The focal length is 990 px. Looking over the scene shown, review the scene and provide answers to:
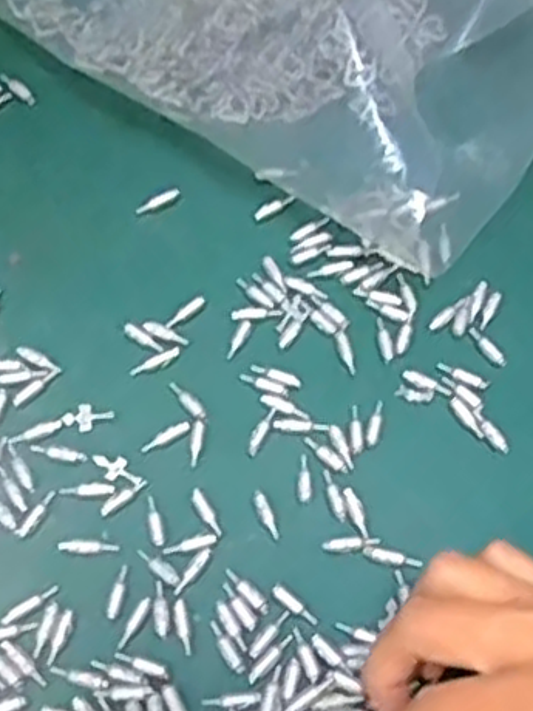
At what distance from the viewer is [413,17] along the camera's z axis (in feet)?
1.663

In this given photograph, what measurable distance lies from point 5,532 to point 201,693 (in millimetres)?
94

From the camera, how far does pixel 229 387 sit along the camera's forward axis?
0.392 m

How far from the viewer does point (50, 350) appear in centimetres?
40.3

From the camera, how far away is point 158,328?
40.8cm

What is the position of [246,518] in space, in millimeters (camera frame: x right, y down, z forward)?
(-7, 60, 361)

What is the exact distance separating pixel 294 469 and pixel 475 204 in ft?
0.486

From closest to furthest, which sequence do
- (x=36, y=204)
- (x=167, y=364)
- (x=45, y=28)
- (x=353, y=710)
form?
(x=353, y=710)
(x=167, y=364)
(x=36, y=204)
(x=45, y=28)

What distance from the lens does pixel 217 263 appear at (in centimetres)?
42.6

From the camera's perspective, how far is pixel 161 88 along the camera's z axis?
47.7 centimetres

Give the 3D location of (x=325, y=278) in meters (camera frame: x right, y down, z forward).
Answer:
(0.025, -0.032, 0.421)

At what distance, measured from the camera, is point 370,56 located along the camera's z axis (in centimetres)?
49.1

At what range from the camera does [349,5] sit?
0.493 meters

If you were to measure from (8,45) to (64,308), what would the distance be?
158 mm

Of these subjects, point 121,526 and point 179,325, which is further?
point 179,325

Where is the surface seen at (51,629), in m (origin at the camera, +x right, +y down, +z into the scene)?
(-0.074, 0.095, 0.340)

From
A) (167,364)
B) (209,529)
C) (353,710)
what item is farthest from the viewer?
(167,364)

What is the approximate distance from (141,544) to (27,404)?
76 mm

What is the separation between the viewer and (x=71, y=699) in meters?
0.326

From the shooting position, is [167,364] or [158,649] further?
[167,364]

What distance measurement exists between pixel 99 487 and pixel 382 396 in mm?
114

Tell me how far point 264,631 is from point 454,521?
81 mm

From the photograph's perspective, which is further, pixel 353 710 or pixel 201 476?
pixel 201 476
